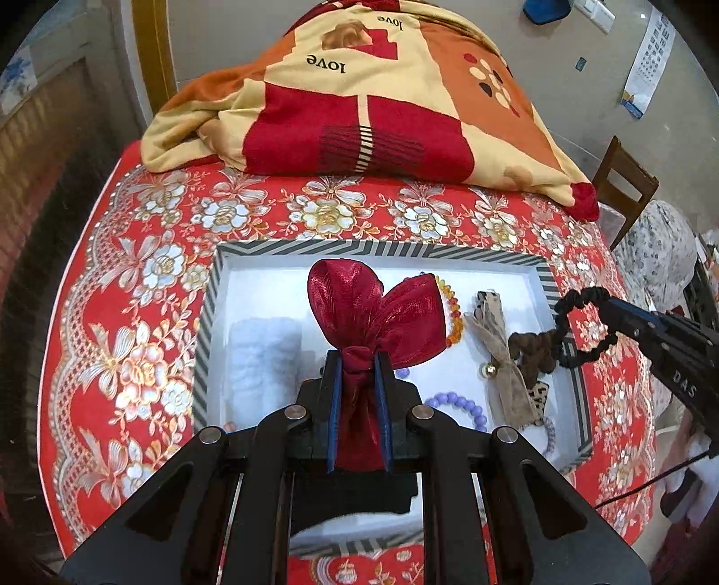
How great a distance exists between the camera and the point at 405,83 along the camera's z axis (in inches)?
11.55

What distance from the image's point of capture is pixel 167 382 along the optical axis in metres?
0.178

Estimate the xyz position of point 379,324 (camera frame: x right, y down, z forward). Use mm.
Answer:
(11, 13, 126)

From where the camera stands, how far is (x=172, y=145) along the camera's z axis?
0.873ft

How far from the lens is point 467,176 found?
0.312 metres

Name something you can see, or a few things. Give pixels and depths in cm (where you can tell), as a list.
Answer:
- brown scrunchie (532, 351): 22.1 cm
- purple bracelet (455, 401)
- tan bow (499, 356): 21.3 cm
- folded blanket (359, 104): 28.8 cm
- white tray (368, 249): 22.8 cm
- wooden chair (624, 185)

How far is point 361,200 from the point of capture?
291mm

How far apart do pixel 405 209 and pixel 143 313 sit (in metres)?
0.290

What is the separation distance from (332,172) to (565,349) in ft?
1.057

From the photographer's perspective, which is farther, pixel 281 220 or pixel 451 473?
pixel 281 220

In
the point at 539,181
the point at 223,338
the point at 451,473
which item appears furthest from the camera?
the point at 539,181

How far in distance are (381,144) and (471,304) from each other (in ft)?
0.638

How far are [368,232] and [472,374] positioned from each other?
16.8cm

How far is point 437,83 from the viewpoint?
311 mm

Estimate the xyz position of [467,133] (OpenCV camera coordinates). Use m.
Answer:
(0.150, -0.215, 0.304)

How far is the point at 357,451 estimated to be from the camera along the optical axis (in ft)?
0.371

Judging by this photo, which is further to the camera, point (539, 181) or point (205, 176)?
point (539, 181)

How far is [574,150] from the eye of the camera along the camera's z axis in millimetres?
649
